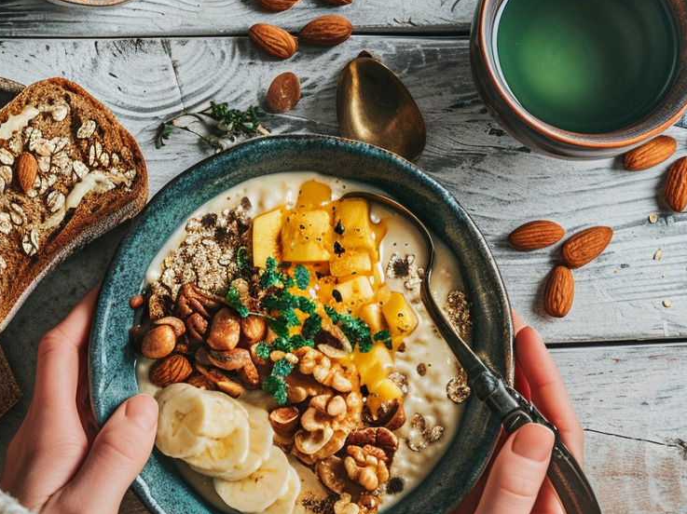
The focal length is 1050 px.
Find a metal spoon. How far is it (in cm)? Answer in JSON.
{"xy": [507, 400], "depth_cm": 46.2}
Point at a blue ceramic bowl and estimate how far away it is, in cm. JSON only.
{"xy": [163, 469], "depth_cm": 48.9}
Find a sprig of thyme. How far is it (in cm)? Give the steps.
Pixel: (213, 125)
Opposite edges: (155, 132), (268, 128)
Size in pixels = √((268 − 155)² + (132 − 128)²) = 113 px
Actual size ≈ 5.7 cm
Distance = focal length × actual size / size in pixels = 1050 × 5.7 / 113 = 53.0 cm
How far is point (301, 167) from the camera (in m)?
0.49
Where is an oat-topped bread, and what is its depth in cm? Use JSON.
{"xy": [10, 205], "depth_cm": 50.7}
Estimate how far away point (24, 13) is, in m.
0.53
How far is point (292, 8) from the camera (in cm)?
53.0
